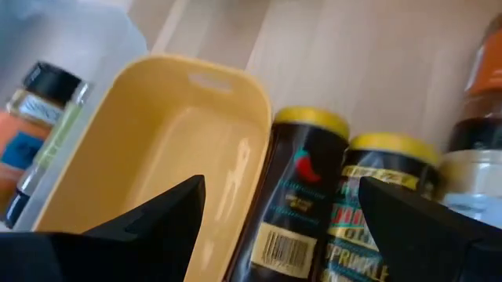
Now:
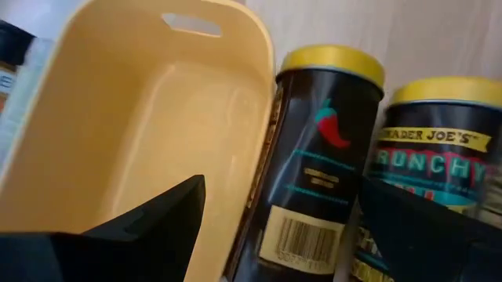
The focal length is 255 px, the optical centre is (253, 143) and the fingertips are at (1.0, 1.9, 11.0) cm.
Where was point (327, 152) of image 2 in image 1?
[303, 183]
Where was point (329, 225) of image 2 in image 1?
[303, 239]
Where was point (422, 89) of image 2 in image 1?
[369, 141]
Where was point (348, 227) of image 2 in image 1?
[320, 242]
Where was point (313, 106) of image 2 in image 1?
[293, 149]
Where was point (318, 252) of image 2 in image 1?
[293, 259]
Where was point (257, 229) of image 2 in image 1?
[249, 240]
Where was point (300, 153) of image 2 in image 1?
[283, 184]
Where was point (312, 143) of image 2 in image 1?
[293, 176]
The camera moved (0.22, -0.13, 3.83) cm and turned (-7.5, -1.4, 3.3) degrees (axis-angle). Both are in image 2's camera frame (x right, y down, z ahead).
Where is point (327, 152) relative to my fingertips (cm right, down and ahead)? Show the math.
Match in image 1: (303, 183)
Lens distortion: small
Corrected for the turn = (303, 183) rotated by (7.5, 1.4, -3.3) degrees = (310, 146)
Disparity in x = 310 - 327 = -17 px
Pixels from centre = 310 - 253 = 57 px
Depth = (focal length * move right - pixels from centre * move ahead) / disparity = (255 * 0.22 - 57 * 3.83) / (-17) = (56.1 - 218.31) / (-17) = -162.21 / (-17) = 9.5 cm
Right of the camera = (x - centre x) * depth / focal length = (327 - 253) * 9.5 / 255 = 2.8 cm
Down from the camera = (y - centre y) * depth / focal length = (152 - 143) * 9.5 / 255 = 0.3 cm
Offset = (right, down, depth) - fingertips = (2.8, 0.3, 9.5) - (1.0, 1.9, 11.0) = (1.8, -1.6, -1.5) cm
Is that point where the fingertips would close? no
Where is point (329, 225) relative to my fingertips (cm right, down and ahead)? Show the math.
Match in image 1: (303, 239)
Lens distortion: small
Corrected for the turn = (303, 239) rotated by (7.5, 1.4, -3.3) degrees = (312, 200)
Disparity in y = 200 - 225 = -25 px
Pixels from centre = 200 - 143 = 57 px
Depth = (focal length * move down - pixels from centre * move ahead) / disparity = (255 * (-0.13) - 57 * 3.83) / (-25) = (-33.15 - 218.31) / (-25) = -251.46 / (-25) = 10.1 cm
Right of the camera = (x - centre x) * depth / focal length = (329 - 253) * 10.1 / 255 = 3.0 cm
Down from the camera = (y - centre y) * depth / focal length = (225 - 143) * 10.1 / 255 = 3.2 cm
Offset = (right, down, depth) - fingertips = (3.0, 3.2, 10.1) - (1.0, 1.9, 11.0) = (2.0, 1.3, -0.9) cm
Is that point where the fingertips would close? yes
